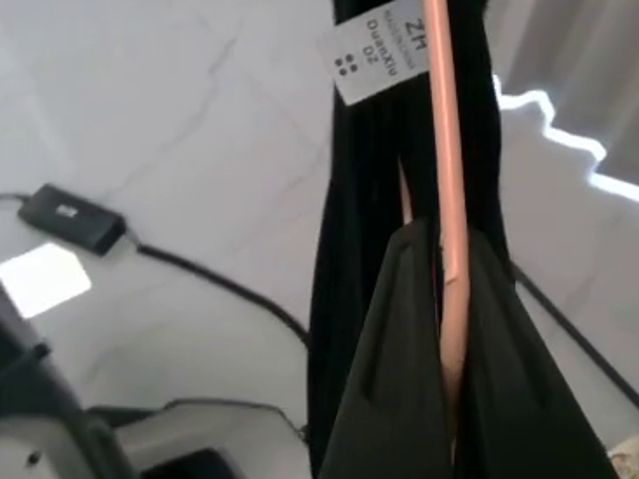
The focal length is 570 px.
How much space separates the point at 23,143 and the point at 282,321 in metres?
0.776

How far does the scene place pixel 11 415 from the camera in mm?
365

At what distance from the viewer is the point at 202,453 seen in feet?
2.675

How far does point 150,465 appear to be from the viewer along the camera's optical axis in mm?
802

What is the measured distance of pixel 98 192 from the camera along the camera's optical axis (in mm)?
1354

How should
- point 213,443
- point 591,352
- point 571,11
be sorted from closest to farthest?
point 213,443, point 591,352, point 571,11

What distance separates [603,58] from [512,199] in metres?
0.412

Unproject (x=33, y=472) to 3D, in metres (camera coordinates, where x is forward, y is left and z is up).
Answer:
(0.335, 0.161, -0.133)

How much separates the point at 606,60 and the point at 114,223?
3.996 feet

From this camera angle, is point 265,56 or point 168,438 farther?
point 265,56

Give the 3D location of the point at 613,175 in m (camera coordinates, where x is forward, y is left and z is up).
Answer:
(1.404, -0.781, 0.171)

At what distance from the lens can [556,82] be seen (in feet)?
4.901

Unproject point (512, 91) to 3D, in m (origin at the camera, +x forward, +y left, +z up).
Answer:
(1.576, -0.562, 0.429)

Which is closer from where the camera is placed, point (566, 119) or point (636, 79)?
point (636, 79)

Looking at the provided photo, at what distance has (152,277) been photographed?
1241 mm

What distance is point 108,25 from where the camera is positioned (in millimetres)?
1662

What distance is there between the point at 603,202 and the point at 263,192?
0.864 meters

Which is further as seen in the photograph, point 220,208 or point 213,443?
point 220,208

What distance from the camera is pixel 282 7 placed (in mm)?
1794

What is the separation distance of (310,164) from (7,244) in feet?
2.280

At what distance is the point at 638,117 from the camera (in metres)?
1.289

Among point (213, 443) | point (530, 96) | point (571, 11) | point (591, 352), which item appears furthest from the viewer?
point (530, 96)

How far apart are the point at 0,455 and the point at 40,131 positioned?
1266 millimetres
